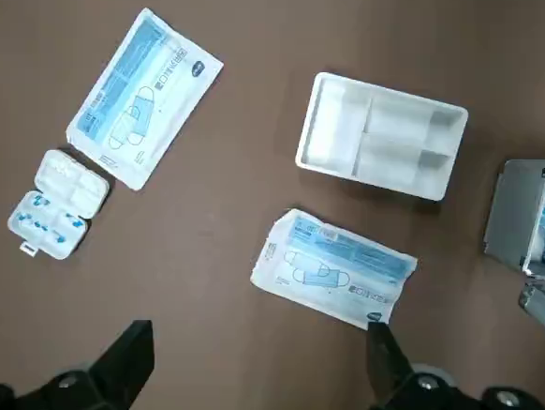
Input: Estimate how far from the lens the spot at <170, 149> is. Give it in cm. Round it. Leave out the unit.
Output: 59
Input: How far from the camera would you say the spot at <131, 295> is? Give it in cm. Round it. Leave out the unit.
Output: 62
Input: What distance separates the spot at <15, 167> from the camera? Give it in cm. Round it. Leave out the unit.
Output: 60
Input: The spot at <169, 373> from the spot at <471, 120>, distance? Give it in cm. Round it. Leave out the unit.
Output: 66
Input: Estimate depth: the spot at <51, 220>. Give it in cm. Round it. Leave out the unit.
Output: 60
